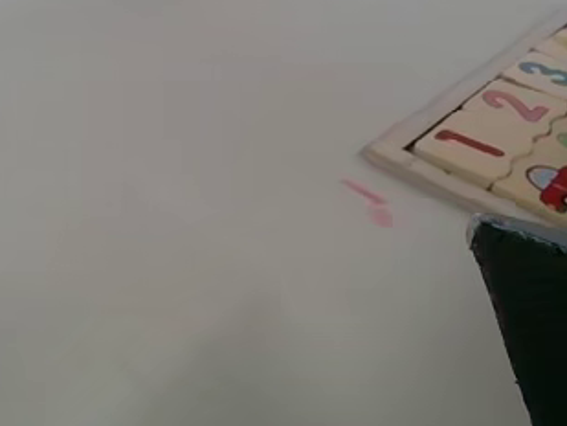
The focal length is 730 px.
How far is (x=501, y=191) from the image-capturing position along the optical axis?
0.228 m

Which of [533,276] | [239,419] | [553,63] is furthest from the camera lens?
[553,63]

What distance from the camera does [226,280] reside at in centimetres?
17.7

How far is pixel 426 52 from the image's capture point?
0.304 m

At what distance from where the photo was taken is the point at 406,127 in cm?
25.2

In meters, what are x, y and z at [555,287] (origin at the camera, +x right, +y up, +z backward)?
(0.031, -0.008, -0.089)

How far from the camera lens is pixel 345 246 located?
19.8cm

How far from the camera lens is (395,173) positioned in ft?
0.755

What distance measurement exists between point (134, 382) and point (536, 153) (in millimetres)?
158

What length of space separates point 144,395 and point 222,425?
0.055 ft

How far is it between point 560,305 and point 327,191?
130 millimetres

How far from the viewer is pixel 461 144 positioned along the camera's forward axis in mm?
245

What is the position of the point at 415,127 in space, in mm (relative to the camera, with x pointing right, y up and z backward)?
(44, 29, -252)

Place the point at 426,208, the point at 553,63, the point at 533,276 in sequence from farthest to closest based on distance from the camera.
the point at 553,63, the point at 426,208, the point at 533,276

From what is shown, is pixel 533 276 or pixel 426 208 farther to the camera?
pixel 426 208

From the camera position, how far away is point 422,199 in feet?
0.733

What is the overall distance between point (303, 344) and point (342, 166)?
76mm

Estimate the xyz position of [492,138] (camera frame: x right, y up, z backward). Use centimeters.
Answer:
(6.8, 2.5, -25.0)

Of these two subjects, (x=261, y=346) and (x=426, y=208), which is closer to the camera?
(x=261, y=346)

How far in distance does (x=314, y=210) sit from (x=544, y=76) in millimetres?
137

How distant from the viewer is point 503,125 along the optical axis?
0.847 ft

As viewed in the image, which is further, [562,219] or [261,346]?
[562,219]
